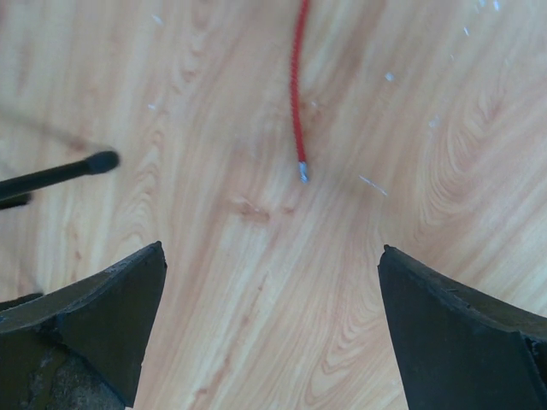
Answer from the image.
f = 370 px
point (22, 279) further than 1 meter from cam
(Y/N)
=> N
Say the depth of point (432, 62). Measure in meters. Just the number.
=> 0.221
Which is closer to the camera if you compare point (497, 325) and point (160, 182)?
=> point (497, 325)
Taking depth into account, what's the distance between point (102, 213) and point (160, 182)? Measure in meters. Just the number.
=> 0.080
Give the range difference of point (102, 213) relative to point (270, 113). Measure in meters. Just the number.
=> 0.087
